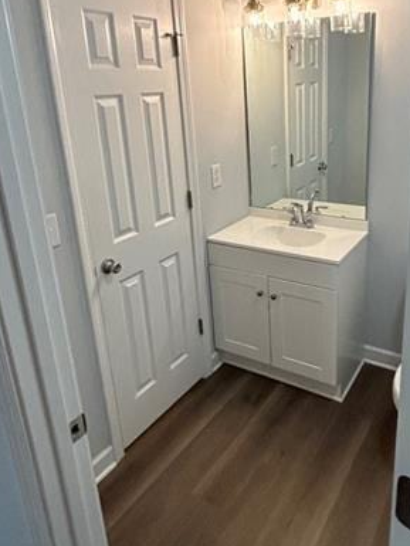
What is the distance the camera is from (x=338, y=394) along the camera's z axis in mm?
2225

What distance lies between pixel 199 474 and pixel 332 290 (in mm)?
963

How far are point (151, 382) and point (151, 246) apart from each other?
661mm

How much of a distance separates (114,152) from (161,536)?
4.75 ft

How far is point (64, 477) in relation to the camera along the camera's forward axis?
99cm

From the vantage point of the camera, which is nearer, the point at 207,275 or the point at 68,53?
the point at 68,53

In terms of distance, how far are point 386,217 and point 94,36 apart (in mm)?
1561

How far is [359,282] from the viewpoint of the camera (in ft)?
7.16

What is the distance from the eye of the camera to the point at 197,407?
91.6 inches

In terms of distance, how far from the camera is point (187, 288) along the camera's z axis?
7.42 feet

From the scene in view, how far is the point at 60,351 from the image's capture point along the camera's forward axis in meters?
0.94

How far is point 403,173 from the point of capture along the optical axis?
1.96 m

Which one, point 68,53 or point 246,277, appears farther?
point 246,277

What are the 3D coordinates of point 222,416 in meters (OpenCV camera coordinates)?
(0.10, 0.68, 2.25)

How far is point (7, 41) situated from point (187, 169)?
1.36 metres

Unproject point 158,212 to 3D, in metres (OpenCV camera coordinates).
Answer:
(-0.20, -0.29, 1.98)

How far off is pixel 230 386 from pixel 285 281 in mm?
718

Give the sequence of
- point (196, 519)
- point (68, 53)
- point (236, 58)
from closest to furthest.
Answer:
point (68, 53) → point (196, 519) → point (236, 58)

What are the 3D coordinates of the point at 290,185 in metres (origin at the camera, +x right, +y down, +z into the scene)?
(0.50, -0.52, 2.39)

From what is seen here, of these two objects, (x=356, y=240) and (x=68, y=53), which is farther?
(x=356, y=240)

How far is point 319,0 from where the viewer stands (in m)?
1.86

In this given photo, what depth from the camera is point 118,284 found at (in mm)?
1897

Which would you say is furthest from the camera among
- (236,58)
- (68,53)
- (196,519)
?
(236,58)
